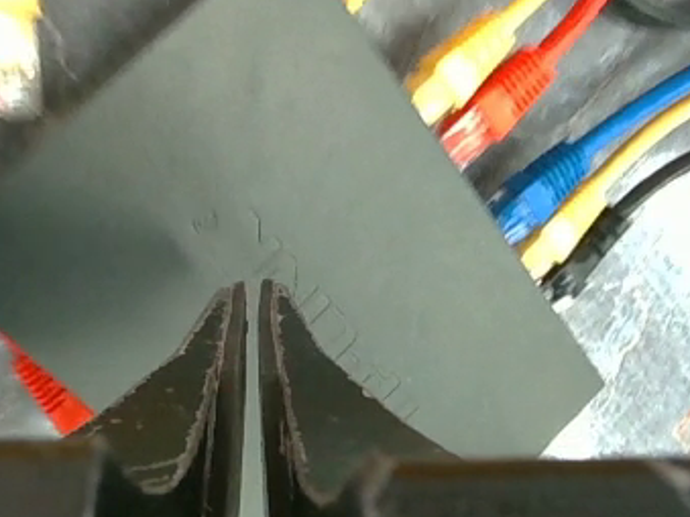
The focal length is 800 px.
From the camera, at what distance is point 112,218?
168 mm

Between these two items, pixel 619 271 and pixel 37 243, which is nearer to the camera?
pixel 37 243

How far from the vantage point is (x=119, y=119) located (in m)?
0.164

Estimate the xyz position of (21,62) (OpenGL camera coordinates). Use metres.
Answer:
(-0.073, 0.044, -0.170)

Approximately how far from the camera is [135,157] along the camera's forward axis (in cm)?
16.8

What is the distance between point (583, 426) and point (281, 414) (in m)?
0.207

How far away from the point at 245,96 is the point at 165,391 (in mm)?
95

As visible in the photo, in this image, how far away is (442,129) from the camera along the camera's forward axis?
0.201m

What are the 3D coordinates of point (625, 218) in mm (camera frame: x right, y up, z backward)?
(80, 12, -240)

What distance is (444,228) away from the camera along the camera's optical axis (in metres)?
0.204

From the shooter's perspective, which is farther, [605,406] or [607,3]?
[605,406]

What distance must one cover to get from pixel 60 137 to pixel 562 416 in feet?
0.516

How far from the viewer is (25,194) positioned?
160 millimetres

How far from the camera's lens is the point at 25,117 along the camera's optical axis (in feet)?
0.585

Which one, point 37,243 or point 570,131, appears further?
point 570,131

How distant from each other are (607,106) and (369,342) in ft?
0.357

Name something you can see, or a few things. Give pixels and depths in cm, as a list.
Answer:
- switch [269, 194]: 18.2 cm

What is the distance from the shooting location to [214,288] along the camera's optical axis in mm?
182
